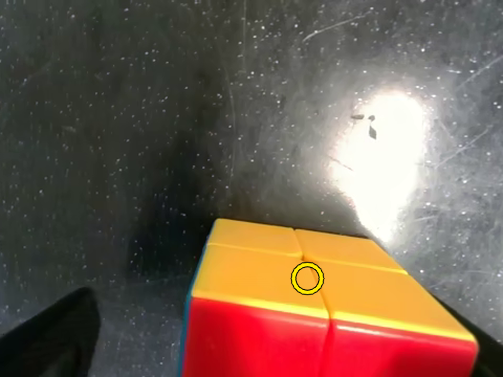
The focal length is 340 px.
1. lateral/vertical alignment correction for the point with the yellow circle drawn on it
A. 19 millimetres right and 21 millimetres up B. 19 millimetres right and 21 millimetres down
A. 19 millimetres right and 21 millimetres up
